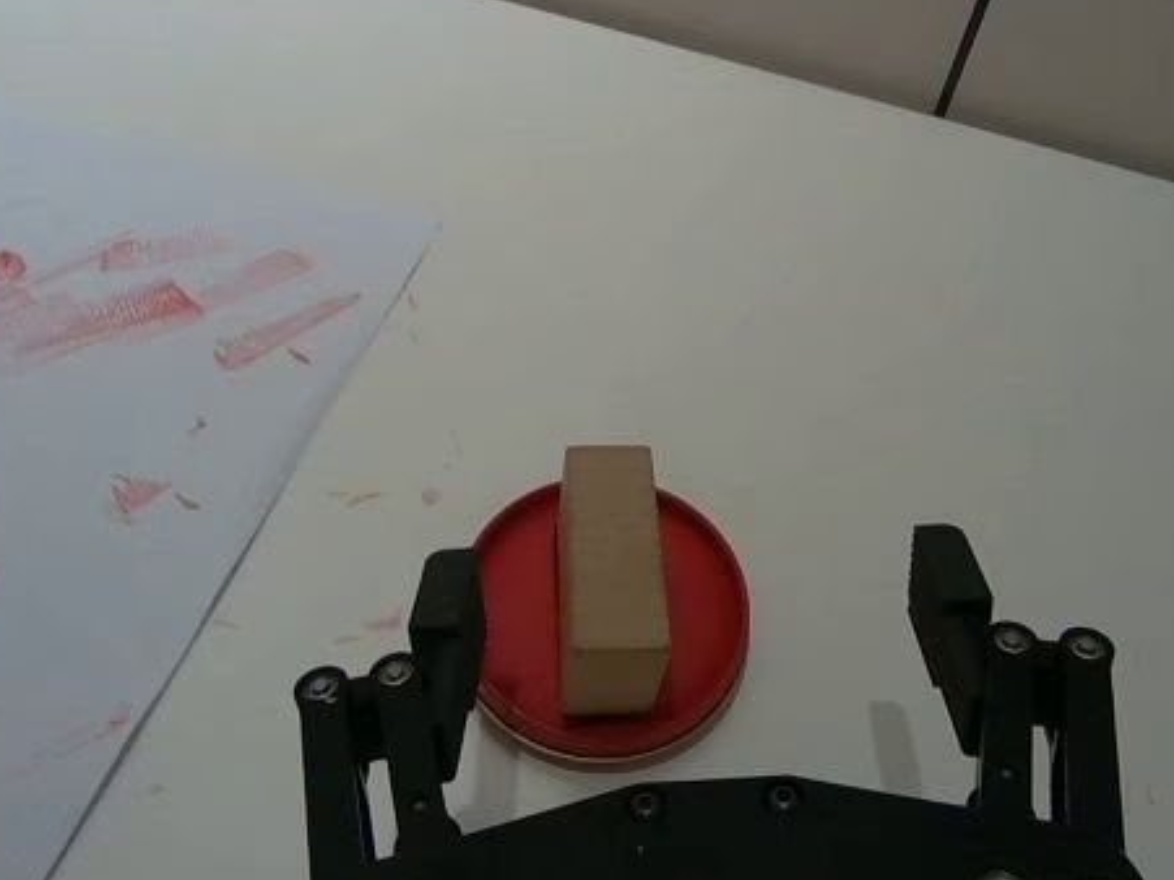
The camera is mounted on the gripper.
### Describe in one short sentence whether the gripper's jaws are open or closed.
The gripper's jaws are open.

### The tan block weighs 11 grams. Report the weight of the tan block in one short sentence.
The tan block weighs 11 grams.

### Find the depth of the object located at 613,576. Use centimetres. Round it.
19

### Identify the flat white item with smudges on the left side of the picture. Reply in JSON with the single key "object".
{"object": "sheet of paper"}

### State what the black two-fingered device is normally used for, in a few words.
Gripping and picking up objects

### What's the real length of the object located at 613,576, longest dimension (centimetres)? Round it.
5

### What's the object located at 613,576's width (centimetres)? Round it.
2

